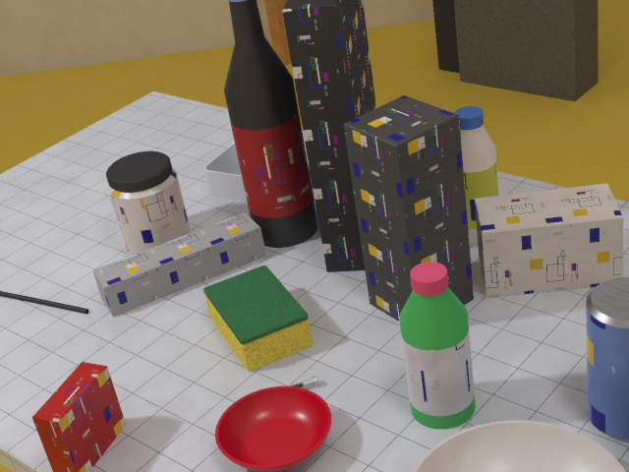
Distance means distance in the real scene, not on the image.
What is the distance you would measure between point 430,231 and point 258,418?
0.234 metres

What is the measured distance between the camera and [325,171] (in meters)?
1.048

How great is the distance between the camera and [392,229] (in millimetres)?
956

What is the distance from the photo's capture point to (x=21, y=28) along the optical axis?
4.091 m

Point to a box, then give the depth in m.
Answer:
[324,109], 1.011 m

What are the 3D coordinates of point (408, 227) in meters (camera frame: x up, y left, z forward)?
(0.008, -0.086, 0.938)

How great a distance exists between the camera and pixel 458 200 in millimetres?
967

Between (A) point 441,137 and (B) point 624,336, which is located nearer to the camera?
(B) point 624,336

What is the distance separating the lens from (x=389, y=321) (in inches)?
40.34

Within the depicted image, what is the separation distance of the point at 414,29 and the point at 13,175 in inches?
107.97

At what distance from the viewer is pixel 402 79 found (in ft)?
11.725

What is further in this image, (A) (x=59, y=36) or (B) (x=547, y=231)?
(A) (x=59, y=36)

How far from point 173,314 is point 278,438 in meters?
0.246

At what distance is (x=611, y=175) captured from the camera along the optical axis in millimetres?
2809

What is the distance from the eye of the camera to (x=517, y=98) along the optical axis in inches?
130.11

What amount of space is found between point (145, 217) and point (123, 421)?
28.5cm

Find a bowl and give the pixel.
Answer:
(273, 428)

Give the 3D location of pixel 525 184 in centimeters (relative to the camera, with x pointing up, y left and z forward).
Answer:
(6.1, -24.9, 121.3)

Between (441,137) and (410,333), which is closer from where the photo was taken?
(410,333)
